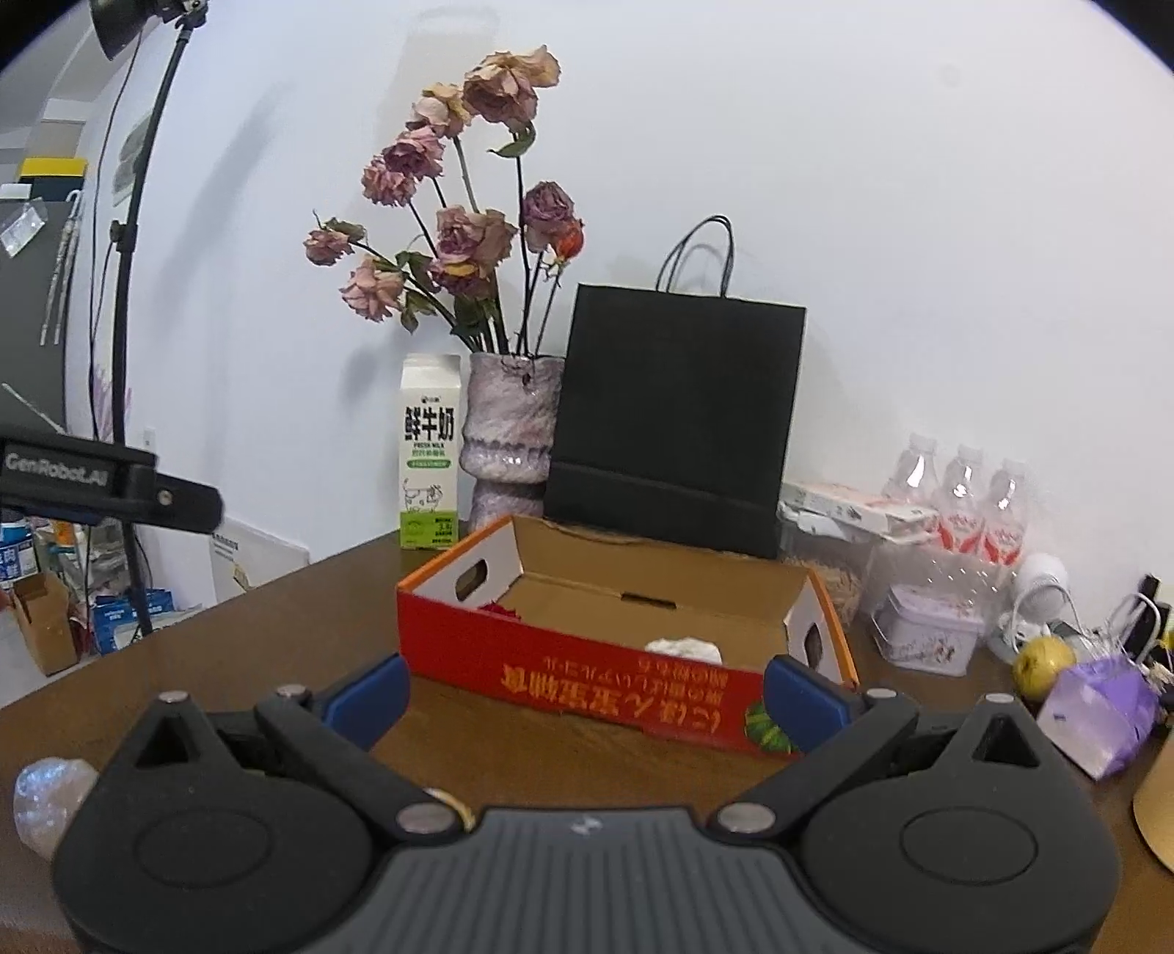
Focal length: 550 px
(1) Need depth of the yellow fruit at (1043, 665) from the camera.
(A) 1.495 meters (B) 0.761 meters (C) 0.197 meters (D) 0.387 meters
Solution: D
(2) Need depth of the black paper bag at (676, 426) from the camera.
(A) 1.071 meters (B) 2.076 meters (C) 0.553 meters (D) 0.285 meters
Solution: C
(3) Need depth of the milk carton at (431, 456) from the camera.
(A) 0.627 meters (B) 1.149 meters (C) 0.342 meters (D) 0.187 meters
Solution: A
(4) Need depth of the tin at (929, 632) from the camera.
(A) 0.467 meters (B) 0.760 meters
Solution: A
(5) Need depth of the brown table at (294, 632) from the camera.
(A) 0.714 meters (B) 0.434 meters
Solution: B
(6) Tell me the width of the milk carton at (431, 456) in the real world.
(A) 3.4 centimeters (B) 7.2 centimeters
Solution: B
